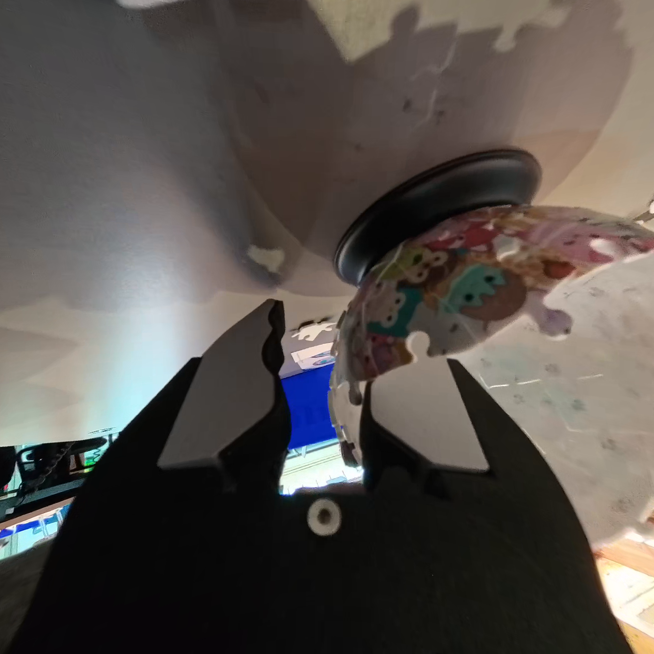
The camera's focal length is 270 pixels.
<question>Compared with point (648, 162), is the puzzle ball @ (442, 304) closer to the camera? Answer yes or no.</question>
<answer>yes</answer>
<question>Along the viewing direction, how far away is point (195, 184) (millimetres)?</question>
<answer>I'd estimate 72 mm.</answer>
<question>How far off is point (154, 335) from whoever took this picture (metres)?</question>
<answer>It's about 0.153 m away.</answer>
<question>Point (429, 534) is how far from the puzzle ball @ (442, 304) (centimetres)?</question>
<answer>It's about 4.6 cm.</answer>
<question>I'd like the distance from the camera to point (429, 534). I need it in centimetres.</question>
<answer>Maybe 4.7 cm.</answer>
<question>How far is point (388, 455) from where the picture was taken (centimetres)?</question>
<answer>Roughly 6.9 cm.</answer>
